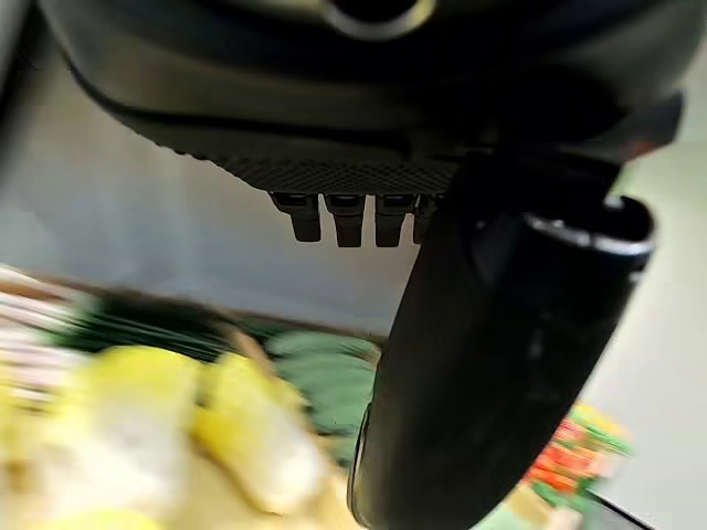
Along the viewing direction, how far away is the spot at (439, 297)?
6cm.
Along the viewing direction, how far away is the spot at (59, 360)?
35cm.
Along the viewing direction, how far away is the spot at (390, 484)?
8cm.
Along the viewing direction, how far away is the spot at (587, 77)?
4cm.
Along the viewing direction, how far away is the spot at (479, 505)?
8cm.
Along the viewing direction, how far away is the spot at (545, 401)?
6cm.
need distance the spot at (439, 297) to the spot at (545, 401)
3cm.
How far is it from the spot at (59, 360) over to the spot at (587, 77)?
48cm.
